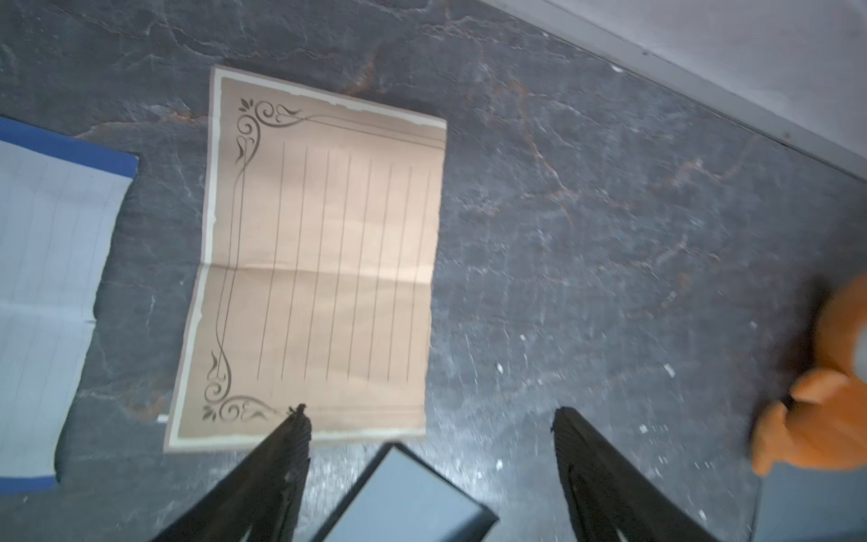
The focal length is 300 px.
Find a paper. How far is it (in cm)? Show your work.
Location: (308, 322)
Edge pixels: (202, 259), (430, 288)
Size in the image = sqrt((430 - 202)**2 + (288 - 259)**2) = 230 px
Actual size ~ 12.9 cm
Depth = focal length * actual size / size in the image = 300 * 12.9 / 230 = 16.8 cm
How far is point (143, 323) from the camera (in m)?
0.159
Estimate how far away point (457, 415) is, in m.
0.210
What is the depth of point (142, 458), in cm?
16.3
